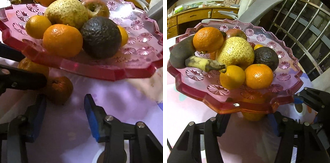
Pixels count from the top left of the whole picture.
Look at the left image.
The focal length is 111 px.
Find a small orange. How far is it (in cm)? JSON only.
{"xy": [31, 66], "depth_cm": 11.4}
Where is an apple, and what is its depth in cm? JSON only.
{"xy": [95, 8], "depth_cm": 17.6}
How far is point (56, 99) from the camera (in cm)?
11.2
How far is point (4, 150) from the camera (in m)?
0.084
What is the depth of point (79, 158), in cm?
8.8
